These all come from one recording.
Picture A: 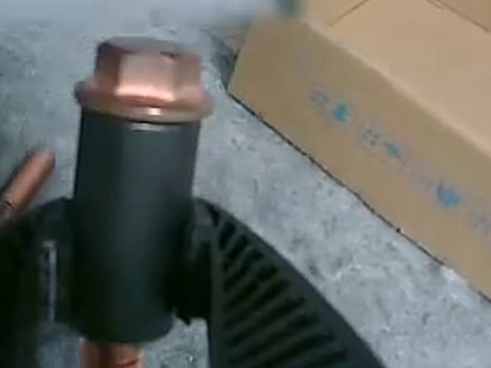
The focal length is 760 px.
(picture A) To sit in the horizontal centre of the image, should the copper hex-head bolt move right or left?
right
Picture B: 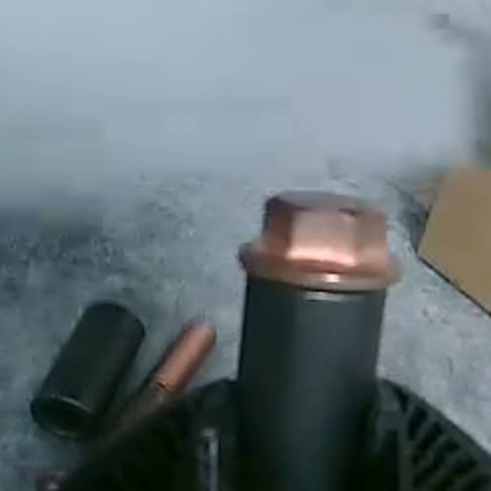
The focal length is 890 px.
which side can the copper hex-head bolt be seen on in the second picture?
right
